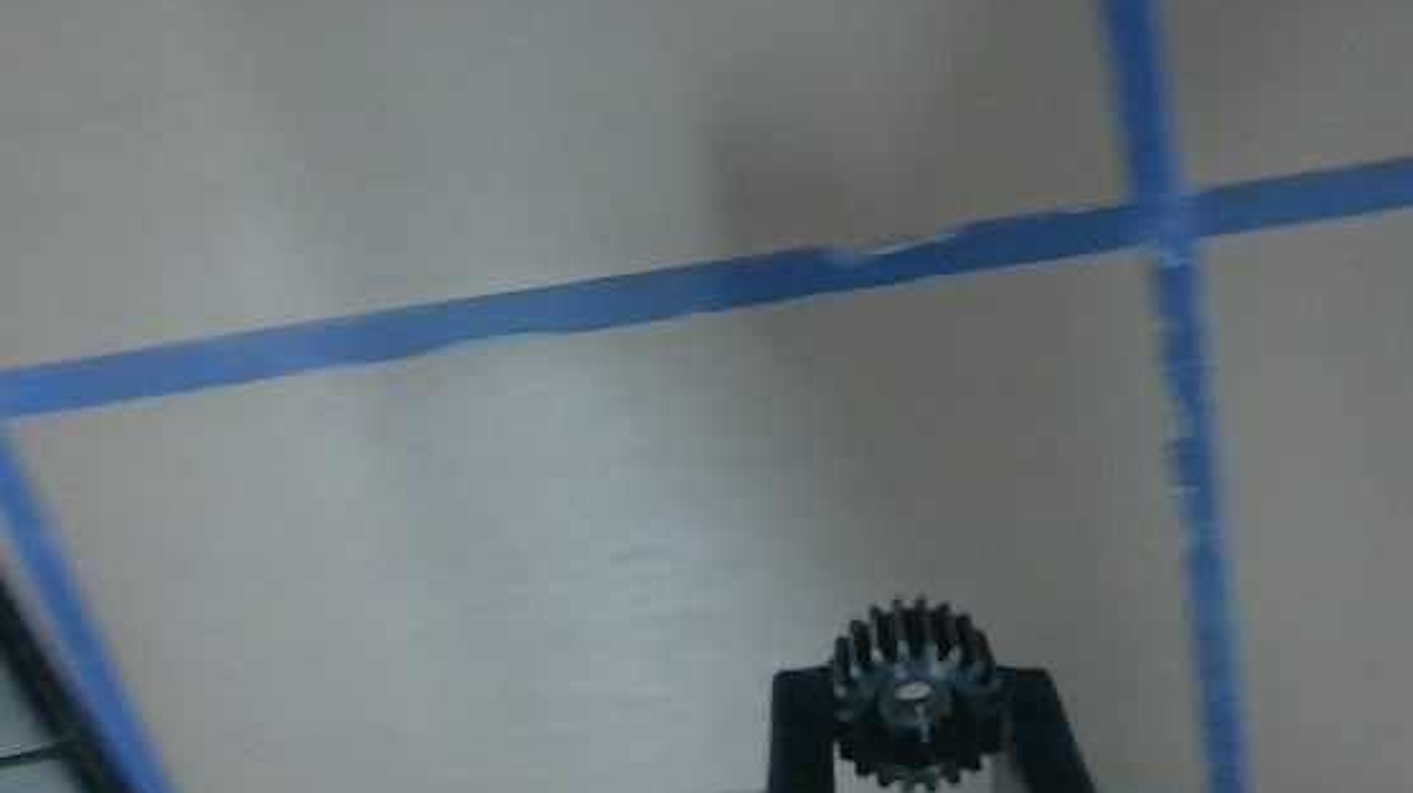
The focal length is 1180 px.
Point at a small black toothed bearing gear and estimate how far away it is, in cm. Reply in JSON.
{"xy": [911, 669], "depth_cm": 15.0}
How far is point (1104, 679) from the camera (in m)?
0.26
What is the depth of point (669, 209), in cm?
22.5
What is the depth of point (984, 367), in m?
0.24
